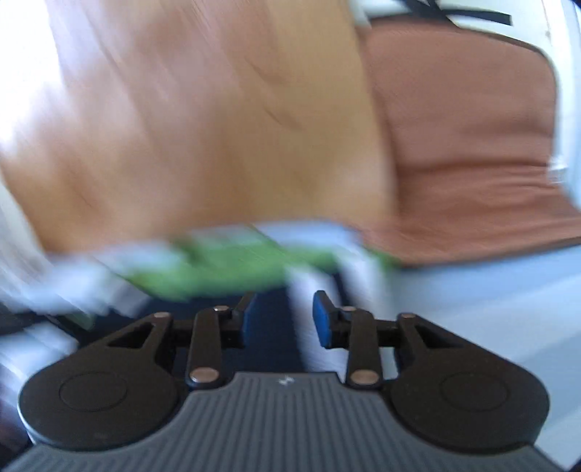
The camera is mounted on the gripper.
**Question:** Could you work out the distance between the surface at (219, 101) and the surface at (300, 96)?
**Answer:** Just about 0.105m.

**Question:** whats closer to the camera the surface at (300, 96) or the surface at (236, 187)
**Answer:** The surface at (300, 96) is in front.

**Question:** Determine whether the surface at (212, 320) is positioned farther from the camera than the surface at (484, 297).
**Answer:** no

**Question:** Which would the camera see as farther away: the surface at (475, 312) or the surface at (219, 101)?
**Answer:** Farther: the surface at (219, 101)

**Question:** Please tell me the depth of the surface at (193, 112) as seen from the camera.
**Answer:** The camera is 0.322m from the surface at (193, 112).

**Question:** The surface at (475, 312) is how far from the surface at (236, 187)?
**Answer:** Somewhere around 0.331m.

